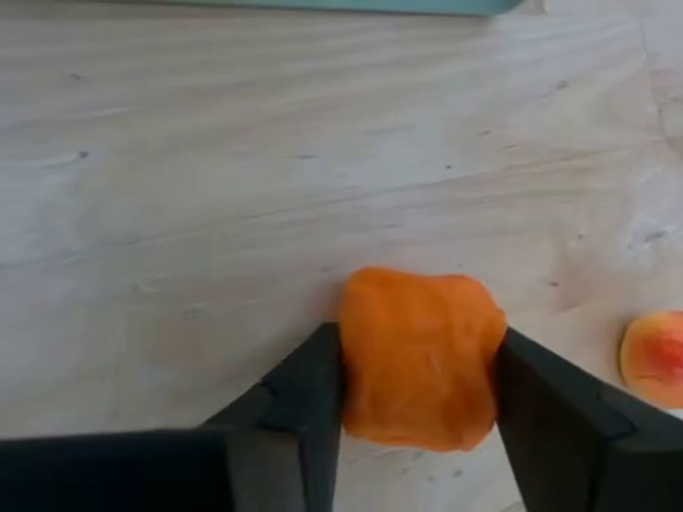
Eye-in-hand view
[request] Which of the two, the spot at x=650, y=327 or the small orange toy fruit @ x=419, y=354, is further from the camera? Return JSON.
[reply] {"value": "spot at x=650, y=327"}
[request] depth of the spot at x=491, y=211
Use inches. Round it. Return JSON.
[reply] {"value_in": 5}
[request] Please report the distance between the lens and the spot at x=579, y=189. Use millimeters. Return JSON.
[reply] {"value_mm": 140}
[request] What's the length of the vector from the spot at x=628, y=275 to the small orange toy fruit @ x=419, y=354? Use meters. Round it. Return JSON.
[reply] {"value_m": 0.10}
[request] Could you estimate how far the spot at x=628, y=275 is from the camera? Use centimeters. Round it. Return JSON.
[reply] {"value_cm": 15}
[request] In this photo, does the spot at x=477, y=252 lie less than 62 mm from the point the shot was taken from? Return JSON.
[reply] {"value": false}
